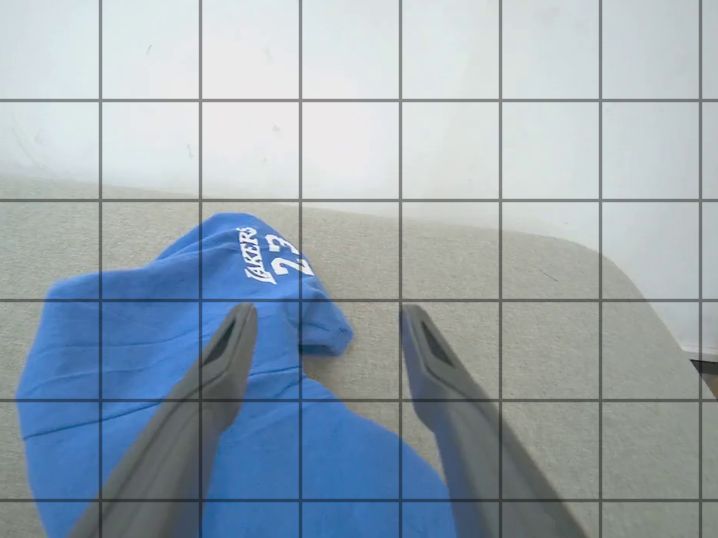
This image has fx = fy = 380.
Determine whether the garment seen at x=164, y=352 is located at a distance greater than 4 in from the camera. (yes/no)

yes

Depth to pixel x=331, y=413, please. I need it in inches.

7.5 in

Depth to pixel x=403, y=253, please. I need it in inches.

15.6 in

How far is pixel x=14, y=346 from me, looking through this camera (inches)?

9.4 in

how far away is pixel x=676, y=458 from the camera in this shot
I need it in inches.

10.9 in

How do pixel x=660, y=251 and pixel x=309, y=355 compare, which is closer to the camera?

pixel x=309, y=355

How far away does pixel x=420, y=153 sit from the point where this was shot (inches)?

20.2 in

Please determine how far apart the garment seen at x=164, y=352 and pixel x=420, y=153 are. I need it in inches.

16.6 in

